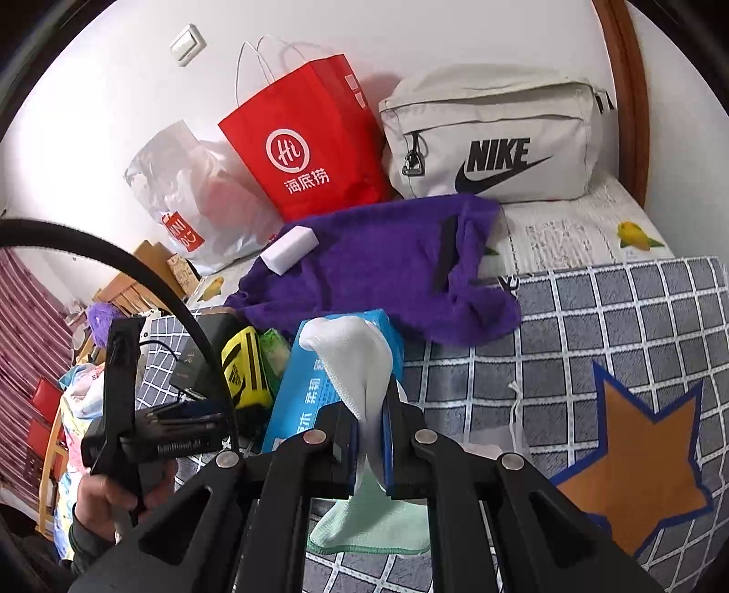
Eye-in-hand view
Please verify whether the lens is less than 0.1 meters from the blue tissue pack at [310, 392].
no
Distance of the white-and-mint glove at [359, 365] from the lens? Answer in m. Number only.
0.103
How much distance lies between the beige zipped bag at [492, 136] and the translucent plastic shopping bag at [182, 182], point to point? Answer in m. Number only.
0.514
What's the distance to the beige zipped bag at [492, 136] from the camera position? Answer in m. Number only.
0.281
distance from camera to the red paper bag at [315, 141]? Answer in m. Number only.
0.367
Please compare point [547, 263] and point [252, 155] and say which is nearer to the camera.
point [547, 263]
